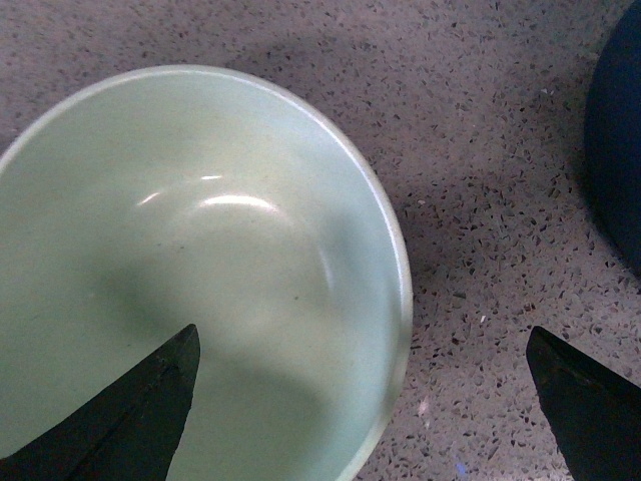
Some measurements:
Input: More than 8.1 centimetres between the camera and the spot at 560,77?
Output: Yep
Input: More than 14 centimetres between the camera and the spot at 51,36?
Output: Yep
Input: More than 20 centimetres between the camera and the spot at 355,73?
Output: Nope
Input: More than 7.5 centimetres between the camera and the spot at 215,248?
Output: Yep
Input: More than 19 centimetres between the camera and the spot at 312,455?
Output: Nope
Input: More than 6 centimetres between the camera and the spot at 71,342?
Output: Yep
